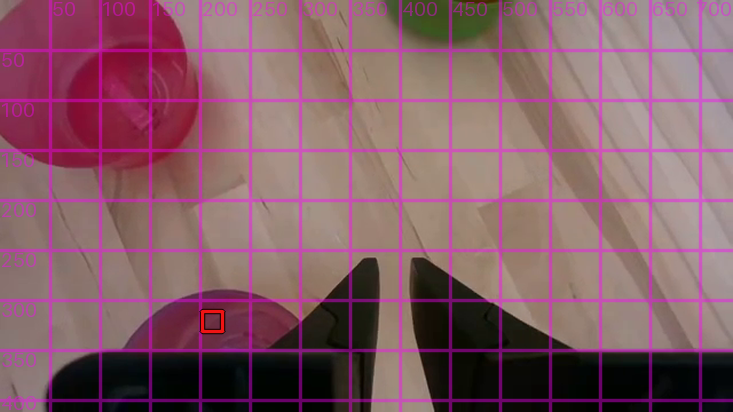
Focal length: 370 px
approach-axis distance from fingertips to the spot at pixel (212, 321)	10 cm.
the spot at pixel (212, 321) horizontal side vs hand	Left.
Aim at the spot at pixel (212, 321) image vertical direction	Down.
